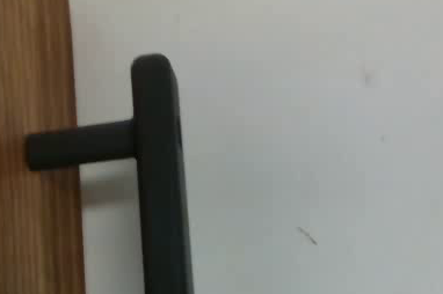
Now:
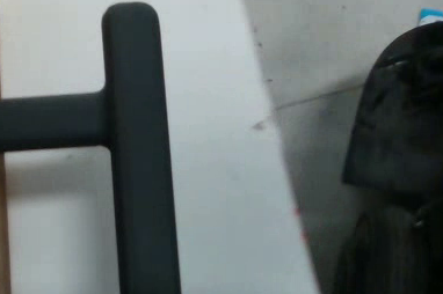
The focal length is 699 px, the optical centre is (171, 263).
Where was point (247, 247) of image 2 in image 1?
out of view
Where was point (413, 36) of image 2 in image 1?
out of view
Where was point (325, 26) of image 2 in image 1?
out of view
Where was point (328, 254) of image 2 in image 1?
out of view
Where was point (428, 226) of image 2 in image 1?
out of view
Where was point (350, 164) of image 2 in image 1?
out of view
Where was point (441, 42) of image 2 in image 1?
out of view
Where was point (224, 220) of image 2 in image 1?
out of view
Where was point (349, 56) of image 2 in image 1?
out of view
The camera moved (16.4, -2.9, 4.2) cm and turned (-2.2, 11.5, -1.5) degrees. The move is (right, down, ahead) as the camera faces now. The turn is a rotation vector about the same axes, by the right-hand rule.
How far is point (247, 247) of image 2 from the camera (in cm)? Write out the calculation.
Match in image 1: out of view, so can't triangulate
Depth ≈ 22.5 cm
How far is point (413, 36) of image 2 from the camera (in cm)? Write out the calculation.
Match in image 1: out of view, so can't triangulate
Depth ≈ 64.4 cm
